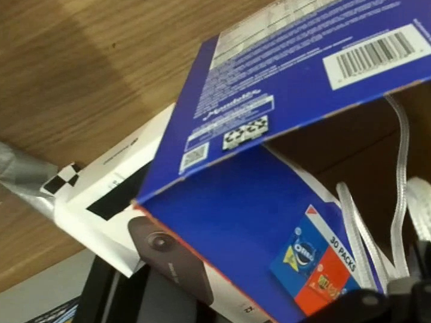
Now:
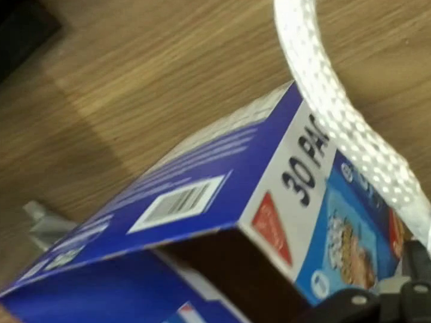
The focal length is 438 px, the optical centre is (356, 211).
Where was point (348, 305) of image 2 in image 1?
on the gripper
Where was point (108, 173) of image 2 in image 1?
[102, 93]
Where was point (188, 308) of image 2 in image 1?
[312, 211]
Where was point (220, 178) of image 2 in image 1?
[410, 26]
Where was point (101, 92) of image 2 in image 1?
out of view
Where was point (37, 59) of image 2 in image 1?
out of view
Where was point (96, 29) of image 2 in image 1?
out of view
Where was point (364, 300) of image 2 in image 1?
on the gripper
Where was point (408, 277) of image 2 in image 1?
on the gripper
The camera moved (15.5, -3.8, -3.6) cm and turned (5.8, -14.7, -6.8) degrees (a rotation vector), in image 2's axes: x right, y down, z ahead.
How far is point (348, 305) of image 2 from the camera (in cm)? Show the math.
In image 1: it moves with the camera, so can't triangulate
Estimated depth ≈ 11.7 cm
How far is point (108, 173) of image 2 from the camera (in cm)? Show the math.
In image 1: (102, 93)
Lens distortion: small
Corrected for the turn = (102, 93) rotated by (-5.8, 14.7, 6.8) degrees = (250, 129)
Shift in x = 250 − 108 = 142 px
Pixels from centre = 250 − 356 = -106 px
Depth = (focal length × move right − pixels from centre × move ahead) ÷ shift = (438 × 15.5 − (-106) × (-3.6)) ÷ 142 = (6789 − 381.6) ÷ 142 = 6407.4 ÷ 142 = 45.1 cm
